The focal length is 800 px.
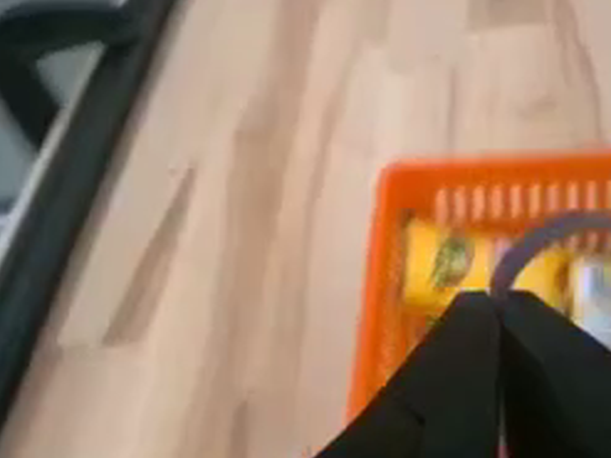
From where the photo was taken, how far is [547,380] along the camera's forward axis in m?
0.077

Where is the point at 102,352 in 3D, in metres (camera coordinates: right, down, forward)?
(-0.083, 0.051, 0.354)

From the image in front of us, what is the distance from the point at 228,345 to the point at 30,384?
0.276 ft

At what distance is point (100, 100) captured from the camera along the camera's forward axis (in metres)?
0.446

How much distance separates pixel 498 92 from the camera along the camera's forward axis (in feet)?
1.279

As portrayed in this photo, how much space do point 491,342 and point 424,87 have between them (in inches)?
13.12

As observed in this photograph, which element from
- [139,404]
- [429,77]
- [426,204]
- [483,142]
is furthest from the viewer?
[429,77]

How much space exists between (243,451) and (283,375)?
33 millimetres

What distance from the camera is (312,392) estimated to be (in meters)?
0.315

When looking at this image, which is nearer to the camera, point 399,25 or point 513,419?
point 513,419

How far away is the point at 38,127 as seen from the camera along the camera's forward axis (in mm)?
505

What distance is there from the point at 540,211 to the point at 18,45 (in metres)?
0.320

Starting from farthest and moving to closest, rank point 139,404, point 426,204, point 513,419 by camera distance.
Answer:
1. point 139,404
2. point 426,204
3. point 513,419

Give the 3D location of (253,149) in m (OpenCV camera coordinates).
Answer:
(-0.024, -0.040, 0.410)

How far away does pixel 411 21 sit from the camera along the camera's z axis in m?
0.444

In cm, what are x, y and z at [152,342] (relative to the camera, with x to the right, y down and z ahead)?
(-6.2, 4.7, 35.1)

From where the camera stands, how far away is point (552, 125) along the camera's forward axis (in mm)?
367

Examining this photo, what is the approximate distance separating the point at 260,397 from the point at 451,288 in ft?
0.296

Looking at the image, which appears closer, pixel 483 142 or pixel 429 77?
pixel 483 142

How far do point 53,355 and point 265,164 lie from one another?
0.127 m

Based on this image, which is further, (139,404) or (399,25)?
(399,25)

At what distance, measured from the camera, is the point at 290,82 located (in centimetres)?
43.6

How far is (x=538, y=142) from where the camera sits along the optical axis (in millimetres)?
361
